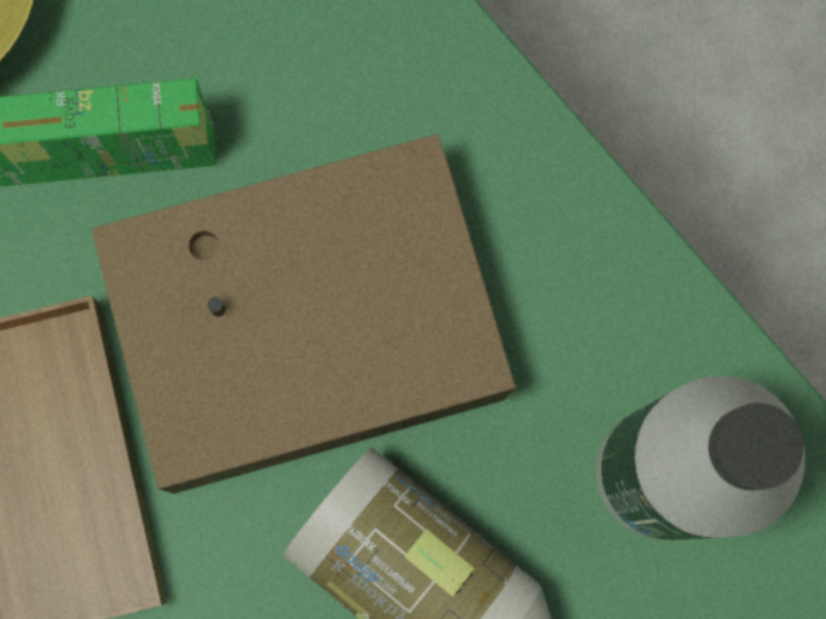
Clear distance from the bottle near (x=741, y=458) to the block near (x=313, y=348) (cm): 4.9 centimetres
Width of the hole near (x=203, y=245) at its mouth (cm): 1.3 centimetres
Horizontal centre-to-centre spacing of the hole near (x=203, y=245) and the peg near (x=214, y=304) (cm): 3.0 centimetres
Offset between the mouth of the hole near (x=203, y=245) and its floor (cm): 1.0 centimetres
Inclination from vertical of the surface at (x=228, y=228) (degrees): 90 deg
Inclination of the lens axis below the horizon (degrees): 80 deg
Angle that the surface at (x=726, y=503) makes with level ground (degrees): 61 deg
